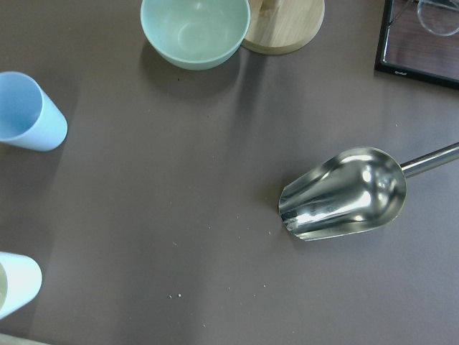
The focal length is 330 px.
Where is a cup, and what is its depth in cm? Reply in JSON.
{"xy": [41, 122], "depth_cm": 36.0}
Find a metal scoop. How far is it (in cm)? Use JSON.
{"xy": [354, 193], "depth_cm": 40.0}
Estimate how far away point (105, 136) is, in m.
0.433
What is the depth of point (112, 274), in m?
0.399
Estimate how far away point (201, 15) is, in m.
0.457
